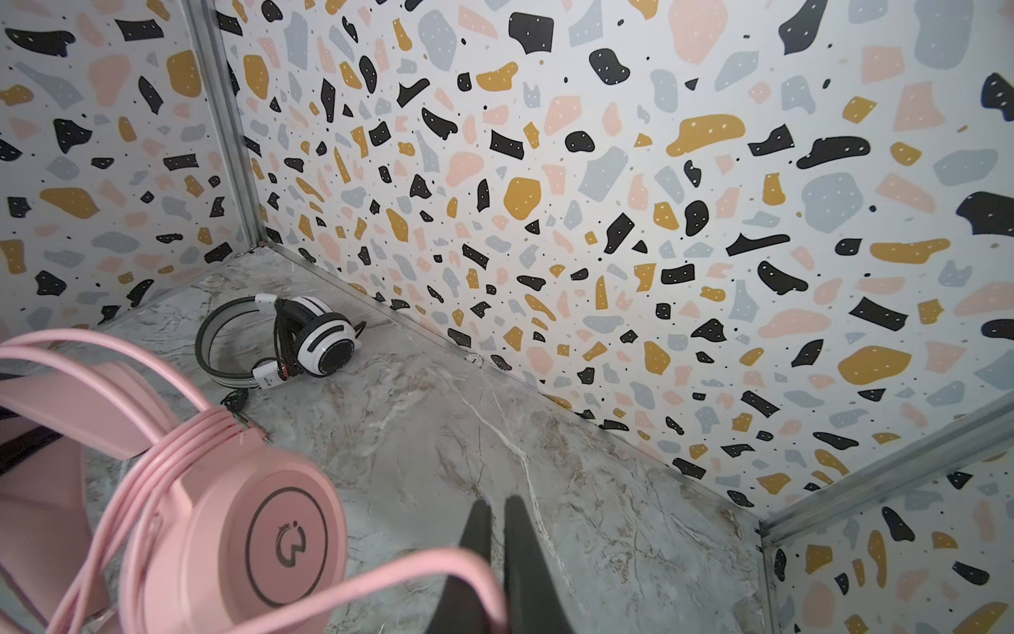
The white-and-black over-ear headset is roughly 0.134 m across.
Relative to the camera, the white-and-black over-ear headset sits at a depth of 0.558 m.
